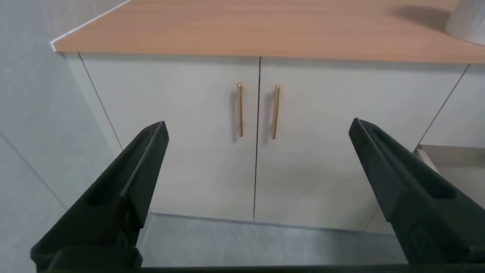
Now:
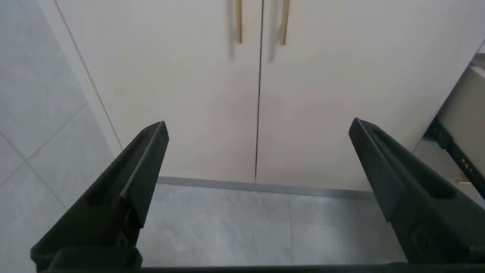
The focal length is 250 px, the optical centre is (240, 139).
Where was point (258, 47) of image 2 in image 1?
[254, 135]
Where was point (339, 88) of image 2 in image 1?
[318, 161]
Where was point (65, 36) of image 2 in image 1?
[104, 123]
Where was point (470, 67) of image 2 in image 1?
[416, 150]
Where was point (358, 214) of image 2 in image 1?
[340, 245]
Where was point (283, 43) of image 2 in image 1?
[273, 137]
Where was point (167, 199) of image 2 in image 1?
[178, 231]
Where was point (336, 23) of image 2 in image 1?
[313, 123]
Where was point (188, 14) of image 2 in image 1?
[201, 115]
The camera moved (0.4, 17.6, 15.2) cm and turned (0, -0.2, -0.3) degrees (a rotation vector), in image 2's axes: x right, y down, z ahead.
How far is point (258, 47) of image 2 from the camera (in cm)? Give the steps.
In image 1: (254, 135)
Lens distortion: small
With the camera's turn undone = (254, 135) rotated by (0, 0.2, 0.3) degrees = (255, 135)
Disparity in y = 135 − 47 = 88 px
Pixels from centre = 135 − 139 = -4 px
Depth = (focal length × move down − pixels from centre × move ahead) / disparity = (250 × 17.6 − (-4) × 15.2) / 88 = (4400 − (-60.8)) / 88 = 4460.8 / 88 = 50.7 cm
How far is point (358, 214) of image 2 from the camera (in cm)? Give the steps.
In image 1: (340, 245)
Lens distortion: small
With the camera's turn undone = (340, 245) rotated by (0, 0.2, 0.3) degrees = (340, 246)
Disparity in y = 246 − 214 = 32 px
Pixels from centre = 246 − 139 = 107 px
Depth = (focal length × move down − pixels from centre × move ahead) / disparity = (250 × 17.6 − 107 × 15.2) / 32 = (4400 − 1626.4) / 32 = 2773.6 / 32 = 86.7 cm
